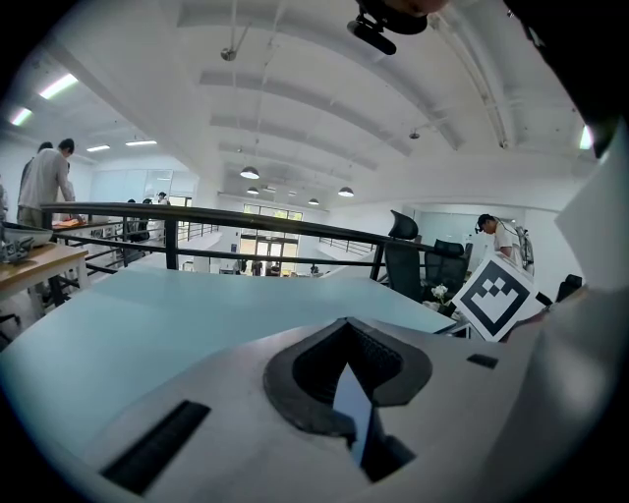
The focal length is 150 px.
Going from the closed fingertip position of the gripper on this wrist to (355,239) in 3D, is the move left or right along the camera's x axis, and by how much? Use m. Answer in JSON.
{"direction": "right", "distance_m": 0.309}

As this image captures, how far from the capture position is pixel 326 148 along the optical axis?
163.15 inches

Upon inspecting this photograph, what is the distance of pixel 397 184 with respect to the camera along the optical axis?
13.536 ft

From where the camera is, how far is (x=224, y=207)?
604.0cm

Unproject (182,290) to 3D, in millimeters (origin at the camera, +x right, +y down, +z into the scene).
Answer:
(-413, 145, 374)

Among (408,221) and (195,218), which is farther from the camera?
(408,221)

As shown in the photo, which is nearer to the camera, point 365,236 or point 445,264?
point 365,236

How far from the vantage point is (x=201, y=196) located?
444.6 centimetres

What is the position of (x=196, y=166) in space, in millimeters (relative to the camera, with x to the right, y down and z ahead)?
(-3475, -2391, 3474)

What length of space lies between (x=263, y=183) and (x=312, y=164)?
7.876 feet

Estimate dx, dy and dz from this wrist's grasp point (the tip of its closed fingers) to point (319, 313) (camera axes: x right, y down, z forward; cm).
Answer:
(1.8, 15.2, 30.6)

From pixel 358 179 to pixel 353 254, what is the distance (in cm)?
319.8

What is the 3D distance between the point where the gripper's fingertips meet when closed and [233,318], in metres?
0.318

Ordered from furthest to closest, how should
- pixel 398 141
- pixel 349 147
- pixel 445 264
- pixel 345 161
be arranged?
pixel 345 161 → pixel 349 147 → pixel 398 141 → pixel 445 264

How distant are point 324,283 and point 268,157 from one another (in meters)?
5.446

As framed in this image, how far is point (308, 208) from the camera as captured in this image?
721.4 cm

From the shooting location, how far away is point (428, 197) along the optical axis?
3.186 meters

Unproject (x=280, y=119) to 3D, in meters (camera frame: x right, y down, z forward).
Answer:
(-0.805, -3.345, 3.162)

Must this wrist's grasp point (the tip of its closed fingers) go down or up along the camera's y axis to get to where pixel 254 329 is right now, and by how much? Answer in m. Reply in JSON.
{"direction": "down", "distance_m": 0.141}

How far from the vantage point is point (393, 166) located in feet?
14.001

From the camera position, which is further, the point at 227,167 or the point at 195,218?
the point at 227,167

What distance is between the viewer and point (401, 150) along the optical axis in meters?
3.452

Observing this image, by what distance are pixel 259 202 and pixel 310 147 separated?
3329 mm

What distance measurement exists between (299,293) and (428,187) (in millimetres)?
4506

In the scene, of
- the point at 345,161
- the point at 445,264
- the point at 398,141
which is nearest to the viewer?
the point at 445,264

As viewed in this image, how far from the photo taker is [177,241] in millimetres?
650

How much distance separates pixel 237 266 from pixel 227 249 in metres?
1.053
